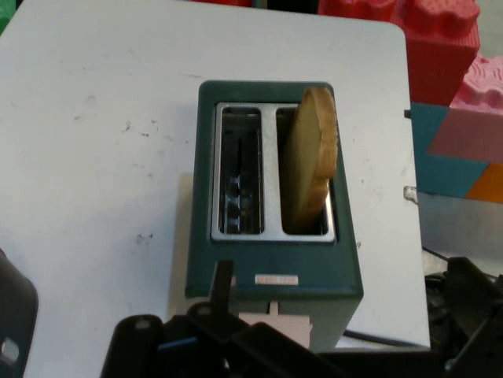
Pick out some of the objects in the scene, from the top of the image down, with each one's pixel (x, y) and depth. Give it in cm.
1. red toy block: [442, 36]; 87.8 cm
2. pink toy block: [481, 89]; 99.7 cm
3. pink toy block: [465, 134]; 105.6 cm
4. bread slice: [308, 157]; 37.4 cm
5. teal block: [437, 174]; 119.1 cm

